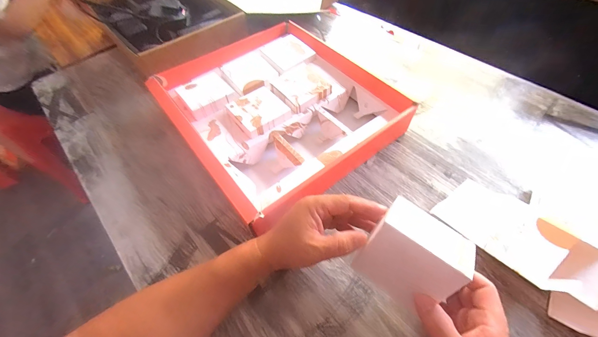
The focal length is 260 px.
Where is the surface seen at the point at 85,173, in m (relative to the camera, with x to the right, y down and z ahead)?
(-0.383, 0.010, 0.472)

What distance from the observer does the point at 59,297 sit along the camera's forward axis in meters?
1.27

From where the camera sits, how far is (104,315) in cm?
28.0

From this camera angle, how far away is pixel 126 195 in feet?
1.50

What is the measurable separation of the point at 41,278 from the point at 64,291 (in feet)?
0.40

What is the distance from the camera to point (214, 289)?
11.15 inches

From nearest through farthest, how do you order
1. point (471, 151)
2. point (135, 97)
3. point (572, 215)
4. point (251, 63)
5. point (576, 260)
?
point (576, 260), point (572, 215), point (471, 151), point (251, 63), point (135, 97)

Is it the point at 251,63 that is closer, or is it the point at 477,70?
the point at 251,63

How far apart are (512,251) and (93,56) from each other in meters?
0.97

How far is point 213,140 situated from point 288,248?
25.1 centimetres

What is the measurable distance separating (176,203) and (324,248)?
28.1 centimetres

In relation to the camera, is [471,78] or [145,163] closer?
[145,163]

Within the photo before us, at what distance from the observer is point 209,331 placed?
0.938 feet

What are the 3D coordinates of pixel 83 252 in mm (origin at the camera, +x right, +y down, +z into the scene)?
(-1086, 421, 1322)

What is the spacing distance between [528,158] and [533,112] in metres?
0.13

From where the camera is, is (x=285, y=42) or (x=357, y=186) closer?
(x=357, y=186)

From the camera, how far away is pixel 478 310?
264 mm

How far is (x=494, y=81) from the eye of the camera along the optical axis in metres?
0.58

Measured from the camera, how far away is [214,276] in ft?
0.95

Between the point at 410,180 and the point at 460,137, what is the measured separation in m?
0.14

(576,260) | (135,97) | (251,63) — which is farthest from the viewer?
(135,97)

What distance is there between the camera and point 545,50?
966 millimetres

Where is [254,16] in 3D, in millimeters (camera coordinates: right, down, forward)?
(-107, -365, 631)
